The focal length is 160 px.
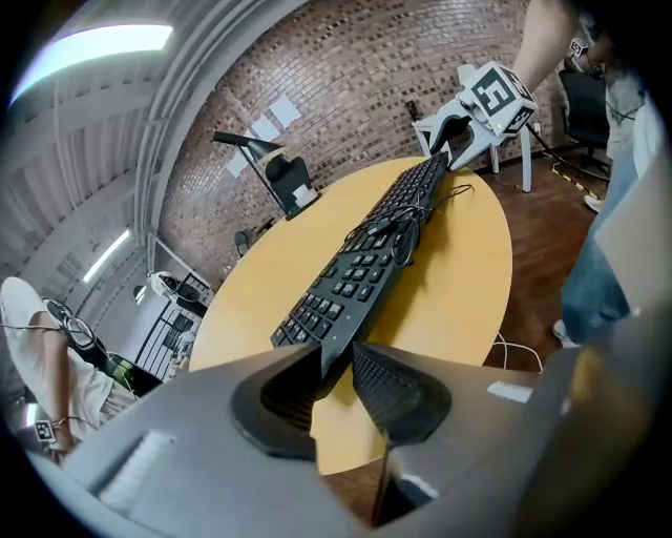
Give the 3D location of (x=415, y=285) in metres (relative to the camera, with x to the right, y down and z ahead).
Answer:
(0.084, 0.020, 0.155)

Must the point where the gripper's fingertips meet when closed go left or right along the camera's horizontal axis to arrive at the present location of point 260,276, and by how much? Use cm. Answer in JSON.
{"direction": "left", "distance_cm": 22.4}

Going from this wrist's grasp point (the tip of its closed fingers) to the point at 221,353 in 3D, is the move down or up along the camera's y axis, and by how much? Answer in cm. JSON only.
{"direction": "down", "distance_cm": 14.1}

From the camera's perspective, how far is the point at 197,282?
376.0 cm

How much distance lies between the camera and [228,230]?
248.4 cm

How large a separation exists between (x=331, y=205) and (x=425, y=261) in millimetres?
420

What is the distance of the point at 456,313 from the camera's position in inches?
4.42

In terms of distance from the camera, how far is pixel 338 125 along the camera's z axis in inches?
49.22

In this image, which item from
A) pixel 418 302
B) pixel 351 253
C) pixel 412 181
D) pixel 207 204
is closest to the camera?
pixel 418 302

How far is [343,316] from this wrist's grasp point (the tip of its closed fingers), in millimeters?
39

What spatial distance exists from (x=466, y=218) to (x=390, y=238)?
11.2 cm

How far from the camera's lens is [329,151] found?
1452 mm

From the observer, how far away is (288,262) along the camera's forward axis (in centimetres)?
39.1

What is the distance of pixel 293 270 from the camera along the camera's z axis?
0.340 m

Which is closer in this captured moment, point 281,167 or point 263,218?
point 281,167

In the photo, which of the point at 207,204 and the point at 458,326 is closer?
the point at 458,326

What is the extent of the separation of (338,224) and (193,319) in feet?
16.140

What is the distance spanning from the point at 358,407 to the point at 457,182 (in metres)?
0.355

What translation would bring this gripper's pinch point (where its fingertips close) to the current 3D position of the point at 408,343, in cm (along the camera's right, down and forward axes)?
(5.5, 1.2, 1.1)

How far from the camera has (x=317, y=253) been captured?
329mm

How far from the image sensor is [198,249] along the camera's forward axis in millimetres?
3034

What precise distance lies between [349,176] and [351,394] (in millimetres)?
826

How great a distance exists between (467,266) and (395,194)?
0.161 m

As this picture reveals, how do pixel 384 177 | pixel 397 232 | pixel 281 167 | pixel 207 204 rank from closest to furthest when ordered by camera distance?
pixel 397 232
pixel 384 177
pixel 281 167
pixel 207 204

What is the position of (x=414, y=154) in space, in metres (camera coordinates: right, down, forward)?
(0.813, -1.147, 1.327)

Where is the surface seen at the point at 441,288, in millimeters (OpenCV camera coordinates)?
(102, 21, 135)

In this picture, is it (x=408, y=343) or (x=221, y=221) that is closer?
(x=408, y=343)
